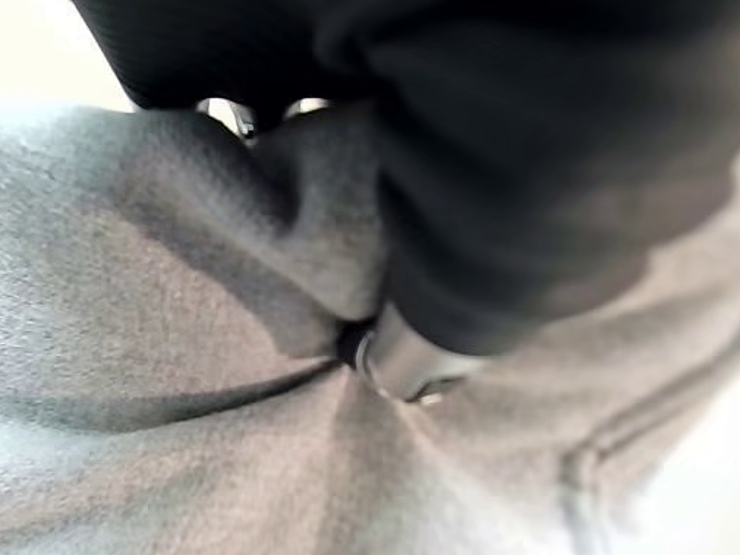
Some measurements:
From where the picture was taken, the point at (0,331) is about 2.9 inches away.
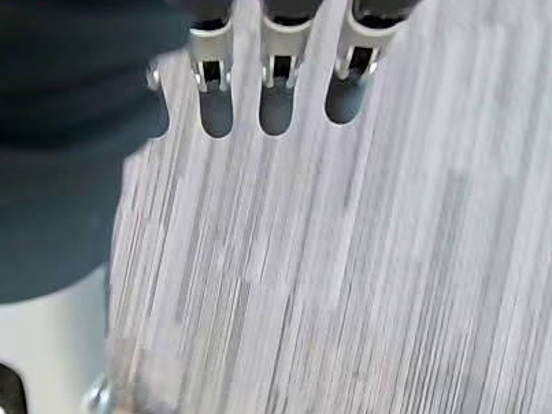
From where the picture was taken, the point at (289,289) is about 32.0 inches away.
